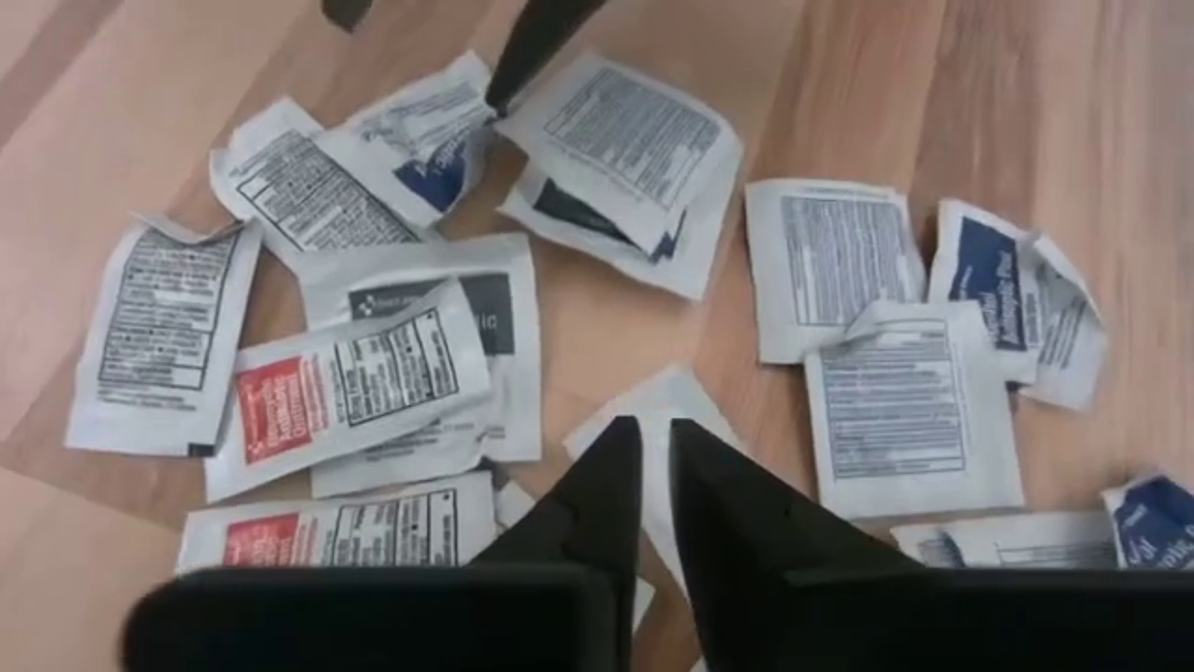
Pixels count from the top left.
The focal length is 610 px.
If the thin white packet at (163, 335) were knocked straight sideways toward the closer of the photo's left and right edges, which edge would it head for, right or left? left
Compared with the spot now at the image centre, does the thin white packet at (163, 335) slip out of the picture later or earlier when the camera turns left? later
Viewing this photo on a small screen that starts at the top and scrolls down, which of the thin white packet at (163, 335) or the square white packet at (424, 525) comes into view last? the square white packet
